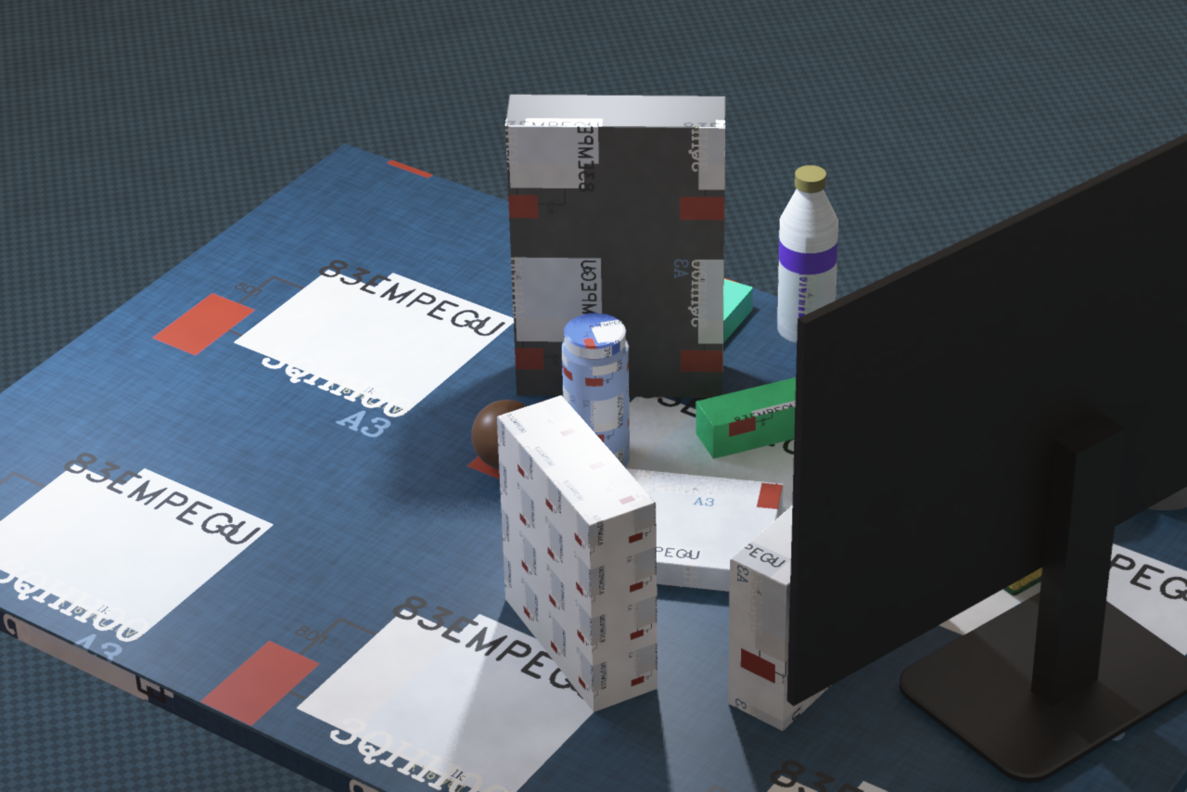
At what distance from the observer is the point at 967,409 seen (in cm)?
226.5

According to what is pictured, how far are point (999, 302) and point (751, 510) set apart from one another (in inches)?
20.77

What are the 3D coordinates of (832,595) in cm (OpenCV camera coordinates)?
(18.3, 15.4, 227.0)

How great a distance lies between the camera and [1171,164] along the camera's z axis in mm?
2280

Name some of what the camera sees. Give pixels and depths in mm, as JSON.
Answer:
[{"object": "bottle", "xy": [806, 251], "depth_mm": 2884}, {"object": "box", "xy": [579, 552], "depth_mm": 2437}]

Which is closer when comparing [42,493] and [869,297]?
[869,297]

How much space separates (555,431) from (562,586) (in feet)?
0.430

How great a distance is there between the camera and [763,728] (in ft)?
8.204

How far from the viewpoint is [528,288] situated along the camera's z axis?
110.72 inches

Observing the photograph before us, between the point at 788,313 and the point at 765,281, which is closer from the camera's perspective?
the point at 788,313

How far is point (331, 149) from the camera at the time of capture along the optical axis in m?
4.633

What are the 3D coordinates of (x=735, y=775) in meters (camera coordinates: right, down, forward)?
(0.118, 0.316, 2.455)

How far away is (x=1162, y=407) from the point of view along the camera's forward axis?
7.995ft

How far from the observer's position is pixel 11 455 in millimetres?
2826

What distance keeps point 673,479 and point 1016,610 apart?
13.59 inches

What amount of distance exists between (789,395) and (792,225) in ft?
0.583

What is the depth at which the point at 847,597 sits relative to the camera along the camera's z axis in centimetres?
228.3

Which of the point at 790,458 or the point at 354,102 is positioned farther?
the point at 354,102
